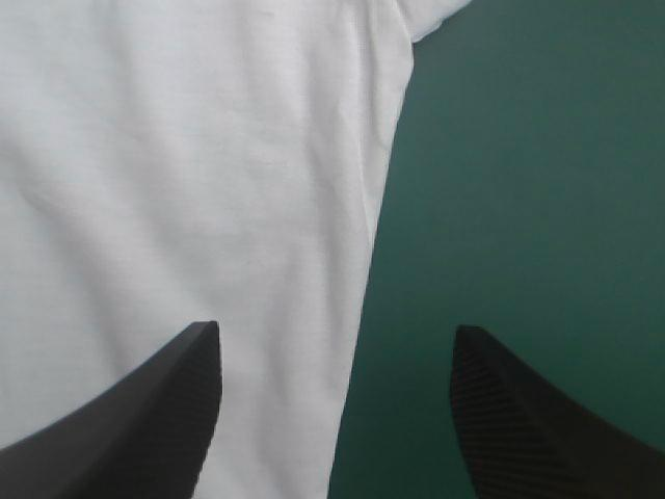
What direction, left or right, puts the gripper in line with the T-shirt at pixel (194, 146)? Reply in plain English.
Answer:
Left, no doubt.
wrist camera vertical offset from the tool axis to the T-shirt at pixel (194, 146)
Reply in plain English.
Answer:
1.3 inches up relative to the gripper axis.
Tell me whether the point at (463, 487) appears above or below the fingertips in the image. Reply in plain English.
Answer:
The point at (463, 487) appears below the fingertips in the image.
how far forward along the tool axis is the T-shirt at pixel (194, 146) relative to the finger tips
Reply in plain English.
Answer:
I'd say 3.4 inches.
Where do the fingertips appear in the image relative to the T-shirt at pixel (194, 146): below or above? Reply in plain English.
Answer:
In the image, the fingertips are below the T-shirt at pixel (194, 146).
